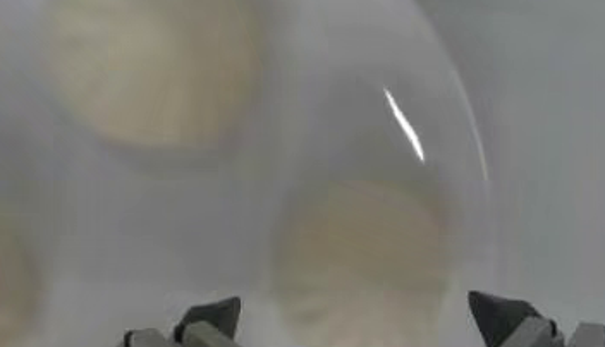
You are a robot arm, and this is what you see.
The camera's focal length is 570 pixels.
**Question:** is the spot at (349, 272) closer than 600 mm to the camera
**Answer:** Yes.

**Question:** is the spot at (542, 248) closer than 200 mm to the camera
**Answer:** No.

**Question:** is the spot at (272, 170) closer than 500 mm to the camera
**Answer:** Yes.

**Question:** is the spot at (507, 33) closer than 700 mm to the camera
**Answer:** Yes.

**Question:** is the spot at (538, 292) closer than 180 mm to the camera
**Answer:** No.

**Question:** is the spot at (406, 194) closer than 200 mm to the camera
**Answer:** No.

